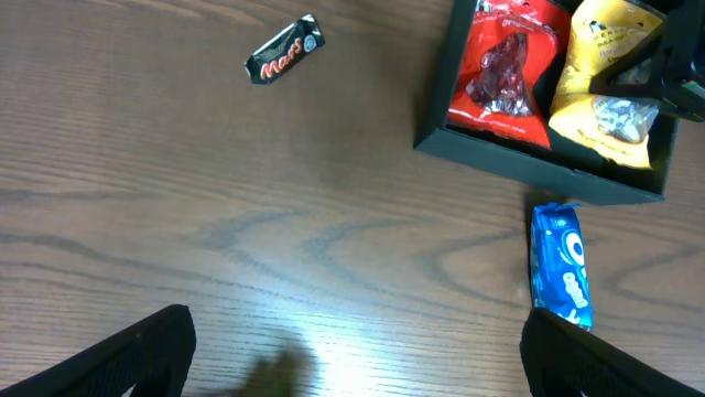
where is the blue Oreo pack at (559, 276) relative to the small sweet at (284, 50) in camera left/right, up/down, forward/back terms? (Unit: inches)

9.9 inches right, 8.2 inches down, 0.4 inches back.

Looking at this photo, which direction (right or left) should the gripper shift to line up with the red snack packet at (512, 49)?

Right.

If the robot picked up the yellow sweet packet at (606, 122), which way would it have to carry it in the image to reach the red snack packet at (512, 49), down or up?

Up.

